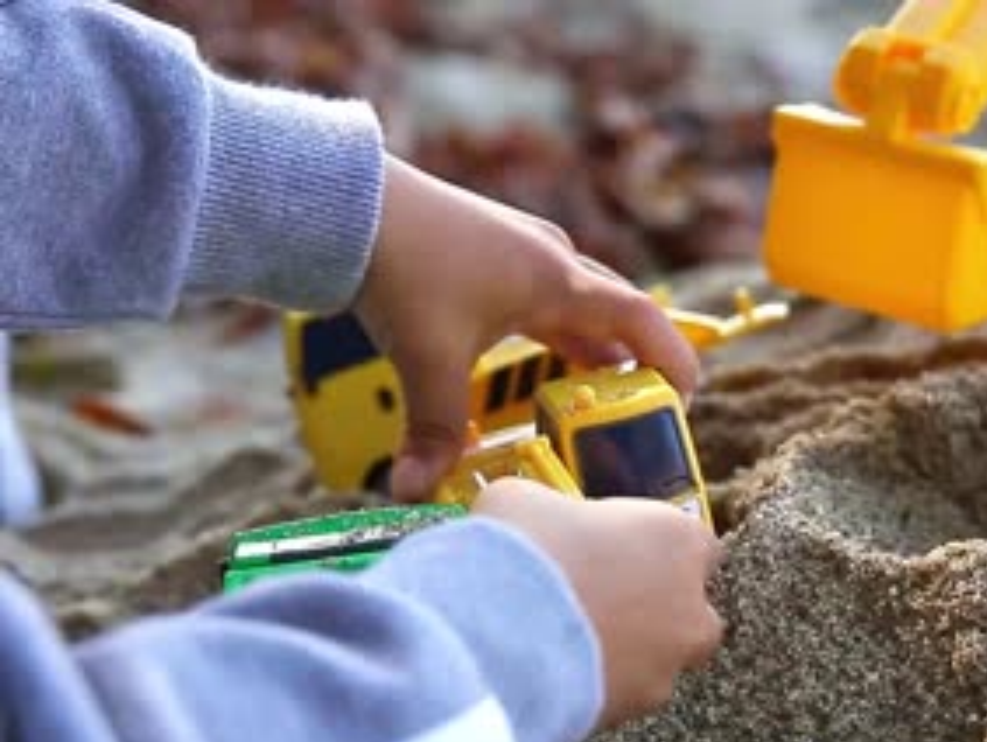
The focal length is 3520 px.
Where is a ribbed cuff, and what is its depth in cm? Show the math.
Pixel: (509, 628)
Opposite edges: (435, 526), (589, 733)
Apparent span = √((589 − 435)² + (733 − 526)²) = 258 px
Actual span ≈ 7.4 cm
Distance = focal length × actual span / apparent span = 3520 × 7.4 / 258 = 101.0 cm
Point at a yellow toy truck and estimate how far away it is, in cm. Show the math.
Pixel: (376, 397)
Opposite edges: (295, 411), (785, 316)
Apparent span = √((785 − 295)² + (411 − 316)²) = 499 px
Actual span ≈ 19.8 cm
Distance = focal length × actual span / apparent span = 3520 × 19.8 / 499 = 139.7 cm
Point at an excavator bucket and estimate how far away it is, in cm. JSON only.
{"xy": [901, 225], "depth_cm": 138.8}
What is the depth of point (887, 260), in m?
1.40
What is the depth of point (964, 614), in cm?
115.4
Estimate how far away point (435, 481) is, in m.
1.24
